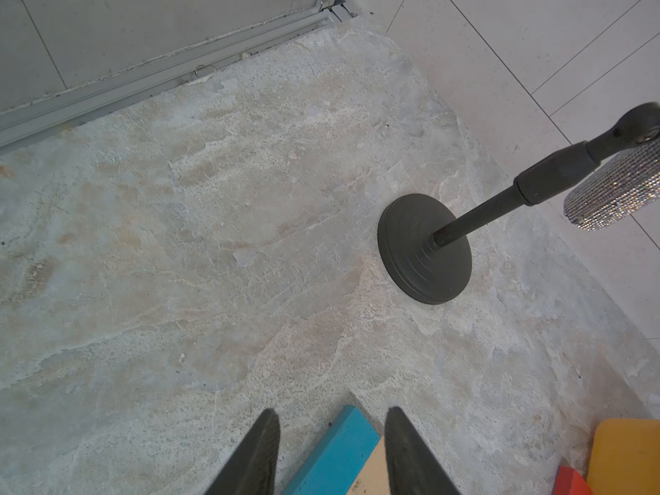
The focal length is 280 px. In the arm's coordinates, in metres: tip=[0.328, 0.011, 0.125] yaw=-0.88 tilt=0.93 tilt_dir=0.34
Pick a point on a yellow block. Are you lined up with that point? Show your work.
Yellow block: at (373, 466)
Going straight down, the gripper lands at: (265, 398)
Error right in the picture ≈ 0.076 m
Error up in the picture ≈ -0.042 m
Picture right, in the arm's axes = (cos(yaw), sin(yaw)) = (cos(-0.88), sin(-0.88)) = (0.637, -0.771)
Picture up, in the arm's axes = (-sin(yaw), cos(yaw)) = (0.771, 0.637)
Move = error right × picture right + error up × picture up = 0.076 × (0.637, -0.771) + (-0.042) × (0.771, 0.637) = (0.016, -0.085) m
Target = tip + move = (0.328, 0.011) + (0.016, -0.085) = (0.344, -0.074) m
Distance to move = √(0.016² + (-0.085)²) = 0.086 m
Lined up (within 0.02 m)? 0.086 ≥ 0.02, so no
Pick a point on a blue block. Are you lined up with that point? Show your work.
Blue block: at (329, 470)
Going straight down, the gripper lands at: (265, 398)
Error right in the picture ≈ 0.043 m
Error up in the picture ≈ -0.041 m
Picture right, in the arm's axes = (cos(yaw), sin(yaw)) = (cos(-0.88), sin(-0.88)) = (0.637, -0.771)
Picture up, in the arm's axes = (-sin(yaw), cos(yaw)) = (0.771, 0.637)
Move = error right × picture right + error up × picture up = 0.043 × (0.637, -0.771) + (-0.041) × (0.771, 0.637) = (-0.004, -0.059) m
Target = tip + move = (0.328, 0.011) + (-0.004, -0.059) = (0.324, -0.048) m
Distance to move = √((-0.004)² + (-0.059)²) = 0.059 m
Lined up (within 0.02 m)? 0.059 ≥ 0.02, so no
